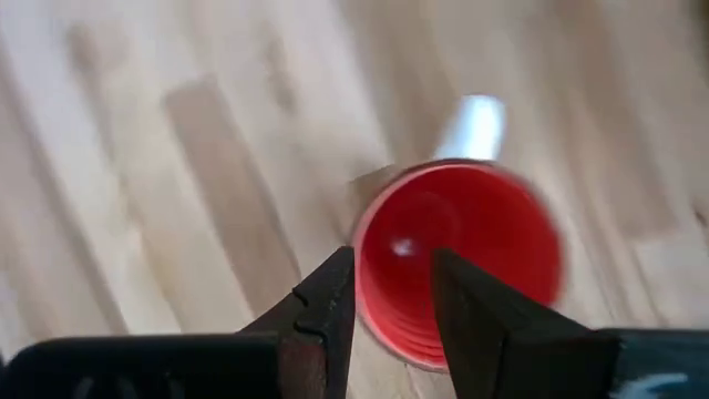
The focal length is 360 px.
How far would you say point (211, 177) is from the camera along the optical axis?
0.243 meters

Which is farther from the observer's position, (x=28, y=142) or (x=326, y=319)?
(x=28, y=142)

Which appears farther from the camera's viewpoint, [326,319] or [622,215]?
[622,215]

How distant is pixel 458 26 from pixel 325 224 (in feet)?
0.512

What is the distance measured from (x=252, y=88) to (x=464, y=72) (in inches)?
5.53

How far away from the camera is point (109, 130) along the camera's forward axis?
0.242 m

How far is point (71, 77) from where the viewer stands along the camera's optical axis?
240 mm

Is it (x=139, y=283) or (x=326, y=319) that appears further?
(x=139, y=283)

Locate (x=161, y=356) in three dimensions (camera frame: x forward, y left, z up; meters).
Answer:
(0.035, 0.020, -0.015)

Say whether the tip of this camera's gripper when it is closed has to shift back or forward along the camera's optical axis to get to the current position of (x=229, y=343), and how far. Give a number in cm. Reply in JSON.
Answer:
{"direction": "back", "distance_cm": 7.4}

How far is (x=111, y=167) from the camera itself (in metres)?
0.244

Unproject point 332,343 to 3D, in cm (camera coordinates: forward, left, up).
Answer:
(6.4, 0.5, -2.5)

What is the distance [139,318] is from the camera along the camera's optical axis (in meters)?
0.252

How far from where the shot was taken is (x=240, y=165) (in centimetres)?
24.2

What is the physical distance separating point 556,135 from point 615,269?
100mm

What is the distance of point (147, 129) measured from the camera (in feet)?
0.793

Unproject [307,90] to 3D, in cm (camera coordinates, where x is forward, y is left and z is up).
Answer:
(23.7, 3.6, 7.4)

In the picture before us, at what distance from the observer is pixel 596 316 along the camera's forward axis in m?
0.243

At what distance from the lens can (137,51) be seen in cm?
23.8

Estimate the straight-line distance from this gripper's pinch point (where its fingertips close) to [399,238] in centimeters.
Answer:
11.1

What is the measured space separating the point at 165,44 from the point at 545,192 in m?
0.272

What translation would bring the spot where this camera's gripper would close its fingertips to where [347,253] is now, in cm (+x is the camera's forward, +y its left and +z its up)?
(-1.1, 1.4, 0.4)

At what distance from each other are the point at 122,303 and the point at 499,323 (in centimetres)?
27.5

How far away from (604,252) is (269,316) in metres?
0.252

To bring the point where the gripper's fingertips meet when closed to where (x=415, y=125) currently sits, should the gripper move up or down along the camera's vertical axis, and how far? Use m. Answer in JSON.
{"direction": "up", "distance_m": 0.069}
